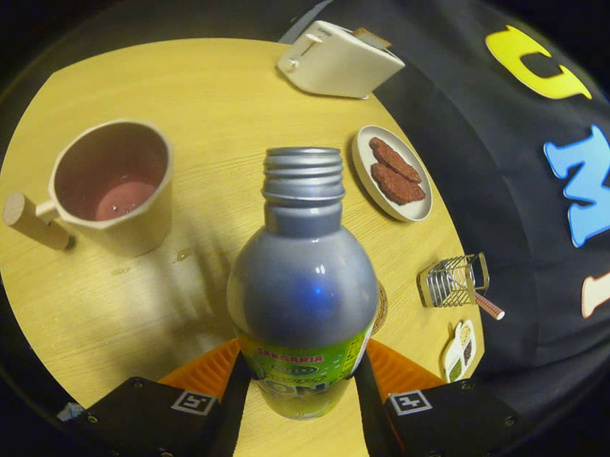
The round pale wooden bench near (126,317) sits 159 mm from the camera.
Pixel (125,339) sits 150 mm from the camera.
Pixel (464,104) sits 446 mm from the camera.
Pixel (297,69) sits 330 mm from the camera.
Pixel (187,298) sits 193 mm from the camera.
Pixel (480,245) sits 546 mm from the camera.
